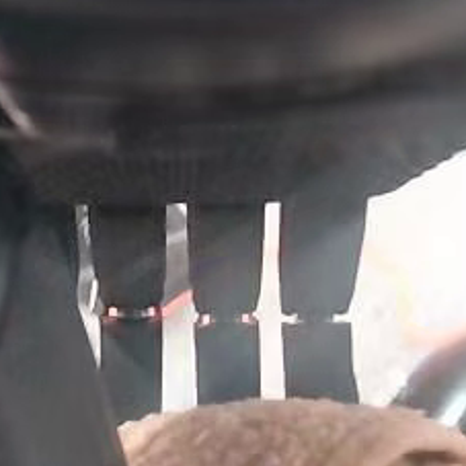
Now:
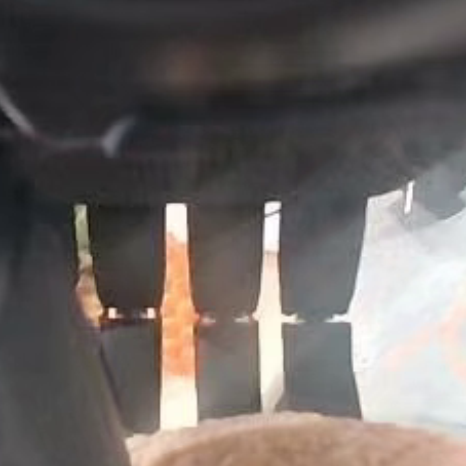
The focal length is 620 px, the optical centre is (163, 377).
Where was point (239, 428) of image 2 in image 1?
moved
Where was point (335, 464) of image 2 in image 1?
moved
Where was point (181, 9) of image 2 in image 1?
on the gripper
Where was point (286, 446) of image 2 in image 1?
moved
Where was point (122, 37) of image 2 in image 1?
on the gripper
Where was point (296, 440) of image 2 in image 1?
moved
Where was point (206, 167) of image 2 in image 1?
on the gripper
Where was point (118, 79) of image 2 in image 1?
on the gripper
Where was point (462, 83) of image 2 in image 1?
on the gripper
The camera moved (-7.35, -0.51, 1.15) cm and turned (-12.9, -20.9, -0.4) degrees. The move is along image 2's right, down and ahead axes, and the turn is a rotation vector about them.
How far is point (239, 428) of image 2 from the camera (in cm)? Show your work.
Same point in image 1: it moved, so can't triangulate
Depth ≈ 7.0 cm
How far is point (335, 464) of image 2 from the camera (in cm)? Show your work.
Same point in image 1: it moved, so can't triangulate
Depth ≈ 6.2 cm
